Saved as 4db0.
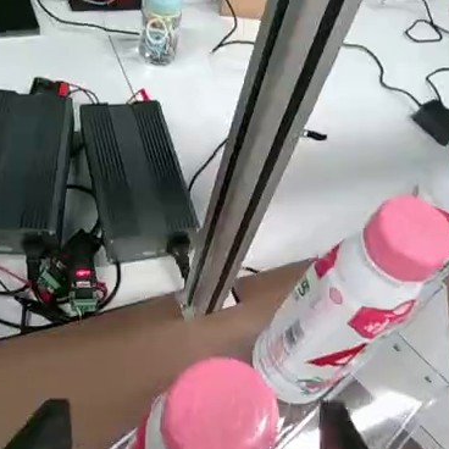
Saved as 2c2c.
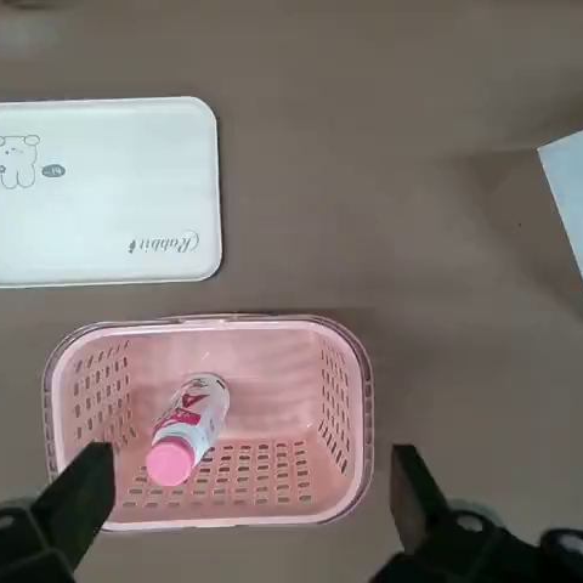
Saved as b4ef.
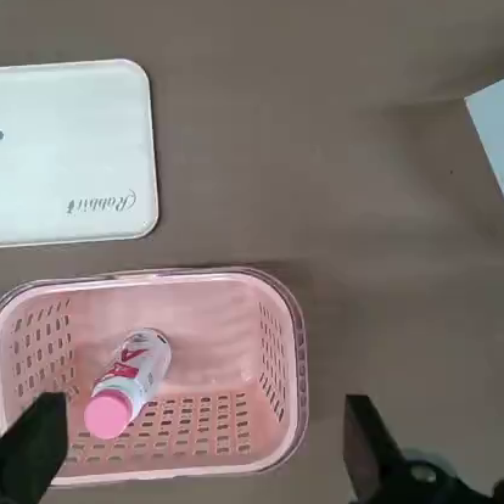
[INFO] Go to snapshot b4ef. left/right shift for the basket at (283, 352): 5.2 cm right
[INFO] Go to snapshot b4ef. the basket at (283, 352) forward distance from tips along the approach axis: 30.0 cm
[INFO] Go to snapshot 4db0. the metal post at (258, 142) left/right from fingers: 3.1 cm right
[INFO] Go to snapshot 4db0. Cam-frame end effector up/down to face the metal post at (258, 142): Up
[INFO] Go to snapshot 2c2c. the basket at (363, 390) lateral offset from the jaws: 7.8 cm right
